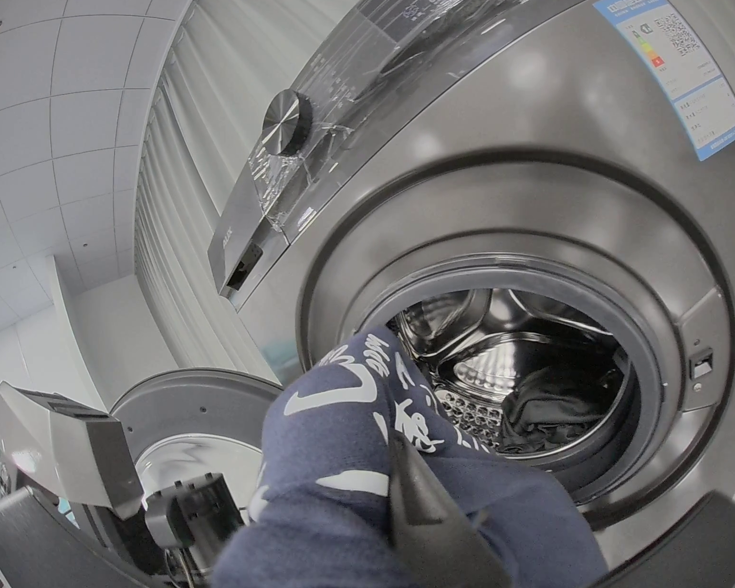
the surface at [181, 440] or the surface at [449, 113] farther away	surface at [181, 440]
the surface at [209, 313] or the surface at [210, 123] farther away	surface at [209, 313]
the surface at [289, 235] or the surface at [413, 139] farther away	surface at [289, 235]
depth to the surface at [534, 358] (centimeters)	43
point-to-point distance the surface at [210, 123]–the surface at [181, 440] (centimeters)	141
